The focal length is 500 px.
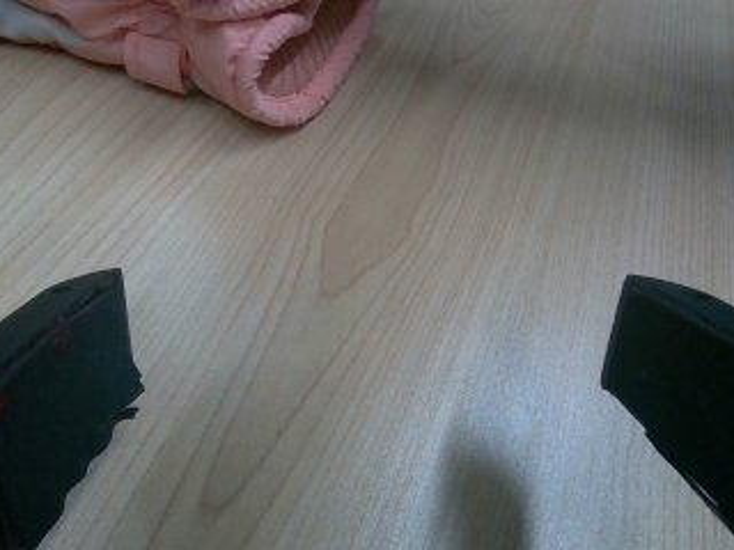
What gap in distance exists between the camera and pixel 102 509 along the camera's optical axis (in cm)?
9.4

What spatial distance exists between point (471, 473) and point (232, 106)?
0.129m

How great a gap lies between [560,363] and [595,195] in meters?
0.068

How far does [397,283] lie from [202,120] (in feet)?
0.293

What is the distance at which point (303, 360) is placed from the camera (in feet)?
0.396

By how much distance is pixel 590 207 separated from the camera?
169 mm

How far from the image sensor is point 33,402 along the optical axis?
0.059 metres

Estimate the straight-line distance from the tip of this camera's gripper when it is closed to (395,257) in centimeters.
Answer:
3.4

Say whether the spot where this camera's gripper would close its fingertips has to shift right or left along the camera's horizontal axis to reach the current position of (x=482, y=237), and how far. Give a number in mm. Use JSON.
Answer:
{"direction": "right", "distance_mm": 36}

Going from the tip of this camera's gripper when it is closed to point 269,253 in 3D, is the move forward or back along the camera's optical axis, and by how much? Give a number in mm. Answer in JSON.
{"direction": "forward", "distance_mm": 24}

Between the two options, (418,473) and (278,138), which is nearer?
(418,473)

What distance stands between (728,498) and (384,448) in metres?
0.061

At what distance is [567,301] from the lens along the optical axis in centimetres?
14.4

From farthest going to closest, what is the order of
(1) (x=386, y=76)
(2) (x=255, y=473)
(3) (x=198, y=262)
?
(1) (x=386, y=76)
(3) (x=198, y=262)
(2) (x=255, y=473)

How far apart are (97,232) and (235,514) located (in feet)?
0.278

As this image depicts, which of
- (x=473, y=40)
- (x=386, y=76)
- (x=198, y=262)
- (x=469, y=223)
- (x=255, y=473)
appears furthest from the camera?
(x=473, y=40)

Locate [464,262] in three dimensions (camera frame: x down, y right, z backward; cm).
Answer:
(-0.4, 2.8, -14.7)

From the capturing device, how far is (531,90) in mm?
204

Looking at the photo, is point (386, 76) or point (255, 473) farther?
point (386, 76)

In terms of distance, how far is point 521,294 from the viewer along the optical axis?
14.3 centimetres

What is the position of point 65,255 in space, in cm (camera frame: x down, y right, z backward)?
(-0.5, -8.1, -12.7)

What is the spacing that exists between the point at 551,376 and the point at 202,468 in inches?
3.40

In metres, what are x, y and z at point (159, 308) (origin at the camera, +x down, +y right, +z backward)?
(0.008, -0.053, -0.122)

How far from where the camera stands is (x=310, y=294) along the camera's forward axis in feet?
0.434

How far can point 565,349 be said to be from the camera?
0.135 meters

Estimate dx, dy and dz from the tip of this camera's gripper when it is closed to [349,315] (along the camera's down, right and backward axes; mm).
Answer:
(3, -4, -16)

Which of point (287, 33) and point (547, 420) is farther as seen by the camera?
point (287, 33)
